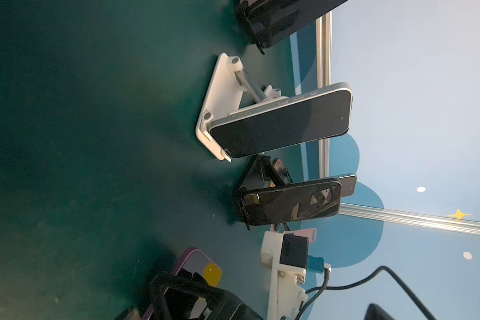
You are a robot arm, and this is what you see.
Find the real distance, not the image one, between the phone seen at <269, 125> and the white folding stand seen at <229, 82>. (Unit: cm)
8.5
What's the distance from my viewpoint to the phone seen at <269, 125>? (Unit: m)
0.235
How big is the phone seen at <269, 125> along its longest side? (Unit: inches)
5.8
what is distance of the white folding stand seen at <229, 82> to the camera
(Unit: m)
0.274
